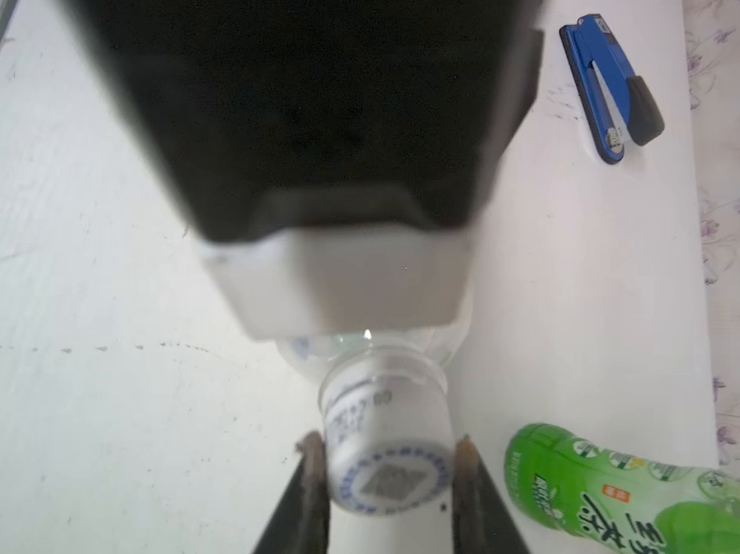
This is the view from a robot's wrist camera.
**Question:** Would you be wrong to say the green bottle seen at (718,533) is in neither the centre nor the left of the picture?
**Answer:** no

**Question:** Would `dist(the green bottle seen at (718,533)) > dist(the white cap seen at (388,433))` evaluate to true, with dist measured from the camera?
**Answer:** yes

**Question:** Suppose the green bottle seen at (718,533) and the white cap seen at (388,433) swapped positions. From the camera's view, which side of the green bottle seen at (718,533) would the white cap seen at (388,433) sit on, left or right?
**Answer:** right

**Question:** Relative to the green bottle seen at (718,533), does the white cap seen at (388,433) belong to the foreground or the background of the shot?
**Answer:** the foreground

